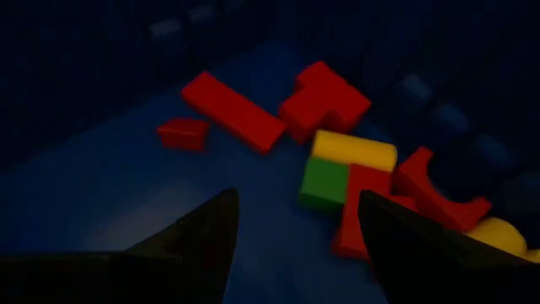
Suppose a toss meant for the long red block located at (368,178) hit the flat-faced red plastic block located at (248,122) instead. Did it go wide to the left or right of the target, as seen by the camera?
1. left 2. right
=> 1
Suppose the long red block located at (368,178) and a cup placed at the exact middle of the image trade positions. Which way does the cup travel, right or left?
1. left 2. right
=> 2
